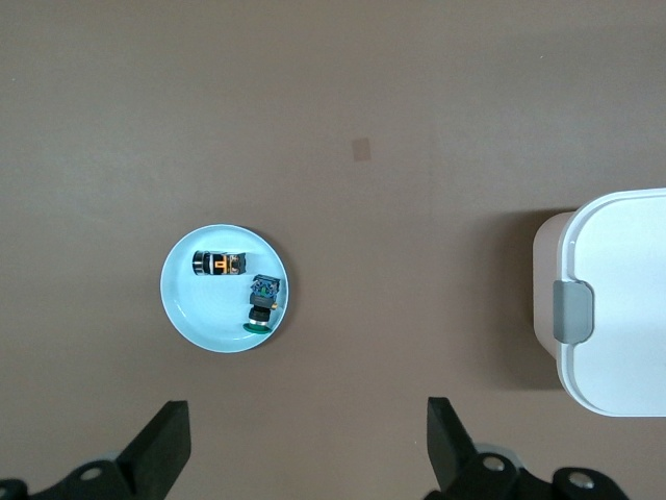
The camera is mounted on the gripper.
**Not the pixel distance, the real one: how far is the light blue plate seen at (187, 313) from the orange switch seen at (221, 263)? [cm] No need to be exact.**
Measured in 3D, the distance from the light blue plate seen at (187, 313) to the orange switch seen at (221, 263) is 11 cm.

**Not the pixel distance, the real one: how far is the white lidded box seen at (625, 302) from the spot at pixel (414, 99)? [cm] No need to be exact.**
Measured in 3D, the distance from the white lidded box seen at (625, 302) to the spot at pixel (414, 99) is 35 cm.

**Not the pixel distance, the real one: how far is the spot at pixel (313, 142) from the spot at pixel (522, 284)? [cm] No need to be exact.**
Measured in 3D, the distance from the spot at pixel (313, 142) to the spot at pixel (522, 284) is 35 cm.

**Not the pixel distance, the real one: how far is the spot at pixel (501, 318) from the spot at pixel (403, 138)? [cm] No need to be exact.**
Measured in 3D, the distance from the spot at pixel (501, 318) to the spot at pixel (403, 138) is 29 cm.

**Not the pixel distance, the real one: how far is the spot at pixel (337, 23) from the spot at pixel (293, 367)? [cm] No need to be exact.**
Measured in 3D, the distance from the spot at pixel (337, 23) to the spot at pixel (293, 367) is 48 cm.

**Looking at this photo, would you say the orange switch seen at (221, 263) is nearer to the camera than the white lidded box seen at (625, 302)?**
Nope

